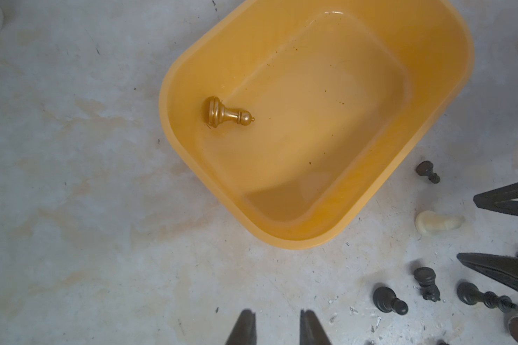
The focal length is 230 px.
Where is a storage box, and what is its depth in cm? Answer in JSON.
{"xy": [435, 57], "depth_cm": 21.9}
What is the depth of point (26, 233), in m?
0.198
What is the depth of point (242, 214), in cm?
15.5
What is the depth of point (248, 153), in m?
0.224
